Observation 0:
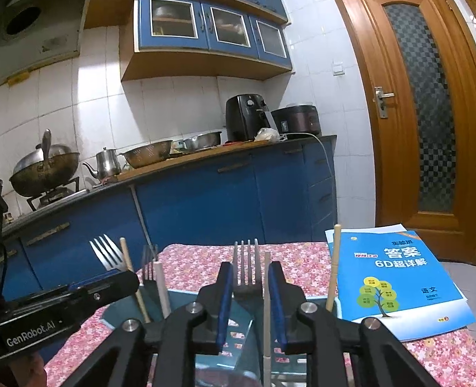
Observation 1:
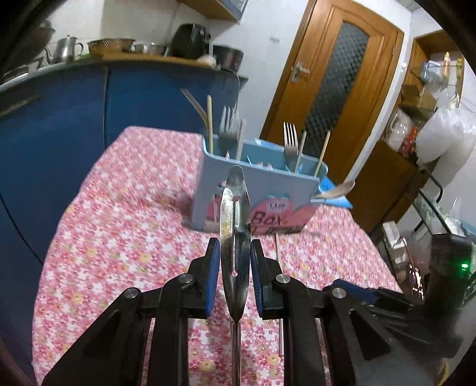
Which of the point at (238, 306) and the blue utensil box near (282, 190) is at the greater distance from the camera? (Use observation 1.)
the blue utensil box near (282, 190)
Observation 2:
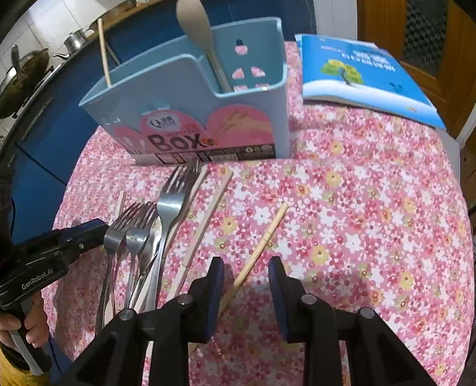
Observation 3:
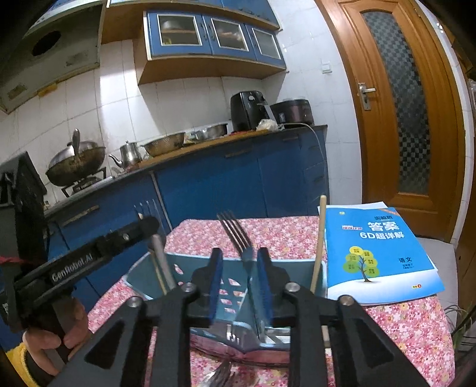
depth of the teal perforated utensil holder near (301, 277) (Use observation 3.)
It's roughly 14.4 centimeters from the lens.
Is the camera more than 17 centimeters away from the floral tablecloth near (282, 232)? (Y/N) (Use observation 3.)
Y
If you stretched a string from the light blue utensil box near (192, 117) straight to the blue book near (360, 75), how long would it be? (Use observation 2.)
It's about 23.7 centimeters.
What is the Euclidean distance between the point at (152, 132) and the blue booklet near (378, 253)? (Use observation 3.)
Just about 117.7 centimeters.
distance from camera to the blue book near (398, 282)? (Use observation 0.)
Approximately 22.1 centimeters.
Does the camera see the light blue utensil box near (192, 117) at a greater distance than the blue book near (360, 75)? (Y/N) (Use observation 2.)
N
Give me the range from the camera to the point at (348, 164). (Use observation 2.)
It's 14.8 centimeters away.
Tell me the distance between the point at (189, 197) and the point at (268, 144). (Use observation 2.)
Just about 8.0 centimeters.
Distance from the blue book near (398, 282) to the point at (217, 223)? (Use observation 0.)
~61.4 centimeters
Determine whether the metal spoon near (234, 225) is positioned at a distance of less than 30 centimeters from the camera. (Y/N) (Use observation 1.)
Y
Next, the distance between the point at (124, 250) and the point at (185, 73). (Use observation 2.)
Straight line: 16.4 centimeters.
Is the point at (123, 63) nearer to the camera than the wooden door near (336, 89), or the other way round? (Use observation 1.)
Going with the point at (123, 63).
